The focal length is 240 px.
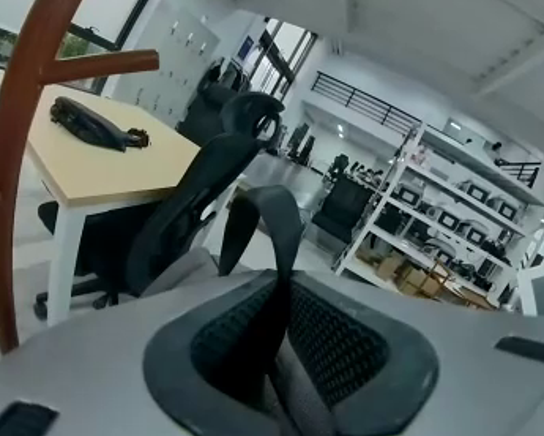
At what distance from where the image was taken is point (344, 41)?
2.254m

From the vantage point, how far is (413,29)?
1.678 metres

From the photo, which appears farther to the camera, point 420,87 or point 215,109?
point 420,87

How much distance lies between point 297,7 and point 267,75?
4.761ft

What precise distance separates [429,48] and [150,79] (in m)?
3.041

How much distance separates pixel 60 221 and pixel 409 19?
2.857 metres

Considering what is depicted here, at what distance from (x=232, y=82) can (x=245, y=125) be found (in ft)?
10.247

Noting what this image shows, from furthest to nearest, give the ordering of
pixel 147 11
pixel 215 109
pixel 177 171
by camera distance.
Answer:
pixel 147 11 → pixel 215 109 → pixel 177 171

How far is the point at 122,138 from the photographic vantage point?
65.1cm

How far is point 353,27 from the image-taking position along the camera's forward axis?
6.965 feet

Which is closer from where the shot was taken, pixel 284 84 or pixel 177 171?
pixel 177 171

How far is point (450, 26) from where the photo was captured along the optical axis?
53.28 inches

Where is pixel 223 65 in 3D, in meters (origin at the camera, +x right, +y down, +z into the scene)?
(-0.731, -2.155, 2.911)

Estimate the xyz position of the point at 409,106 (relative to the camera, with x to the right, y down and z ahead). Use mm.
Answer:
(2348, -1777, 3358)

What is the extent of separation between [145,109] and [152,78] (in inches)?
14.24

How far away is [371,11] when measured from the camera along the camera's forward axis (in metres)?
1.751

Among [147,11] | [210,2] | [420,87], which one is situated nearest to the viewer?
[147,11]

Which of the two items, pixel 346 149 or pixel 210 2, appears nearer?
pixel 210 2

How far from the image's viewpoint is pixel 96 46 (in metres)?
1.796

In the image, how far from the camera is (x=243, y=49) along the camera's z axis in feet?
10.439

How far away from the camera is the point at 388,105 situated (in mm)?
3408

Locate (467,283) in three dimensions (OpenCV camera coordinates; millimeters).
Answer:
(1970, 779, 2086)

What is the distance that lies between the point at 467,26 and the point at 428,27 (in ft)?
1.392
